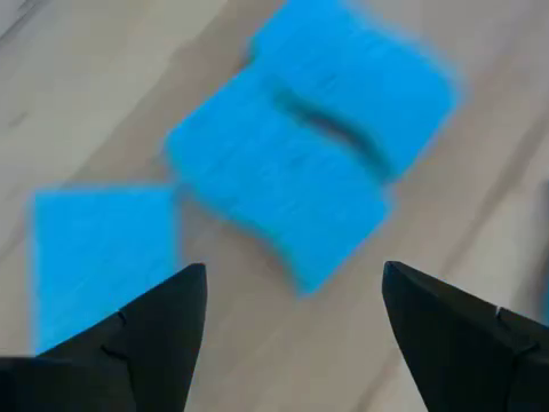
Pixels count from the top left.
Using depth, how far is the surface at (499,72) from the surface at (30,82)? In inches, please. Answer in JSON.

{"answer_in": 10.8}

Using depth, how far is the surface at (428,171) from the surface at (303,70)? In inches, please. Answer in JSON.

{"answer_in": 3.8}

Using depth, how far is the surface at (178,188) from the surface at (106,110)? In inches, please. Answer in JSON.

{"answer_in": 2.1}

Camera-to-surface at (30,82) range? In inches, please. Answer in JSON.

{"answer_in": 6.9}

